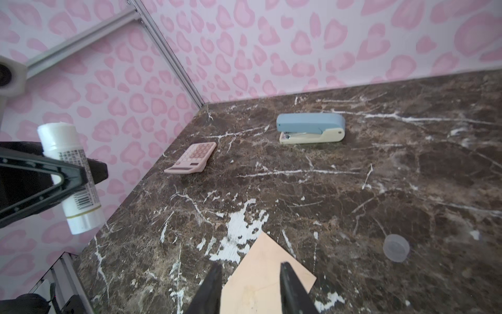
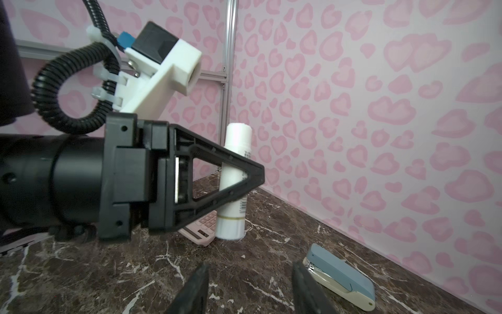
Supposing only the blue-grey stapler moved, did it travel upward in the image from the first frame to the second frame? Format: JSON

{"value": "no"}

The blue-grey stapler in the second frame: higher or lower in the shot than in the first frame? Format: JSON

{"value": "lower"}

